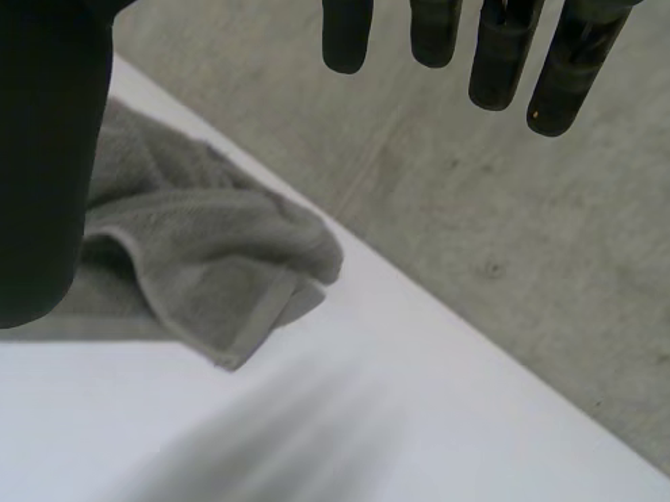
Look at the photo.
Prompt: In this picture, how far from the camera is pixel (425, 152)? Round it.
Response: 66 centimetres.

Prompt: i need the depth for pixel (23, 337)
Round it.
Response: 32 centimetres.

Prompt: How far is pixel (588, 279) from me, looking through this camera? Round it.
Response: 60 centimetres.

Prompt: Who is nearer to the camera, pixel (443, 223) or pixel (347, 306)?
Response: Pixel (347, 306).

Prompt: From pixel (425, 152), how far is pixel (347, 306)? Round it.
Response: 24 centimetres.

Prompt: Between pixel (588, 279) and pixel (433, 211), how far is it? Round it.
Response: 19 centimetres.

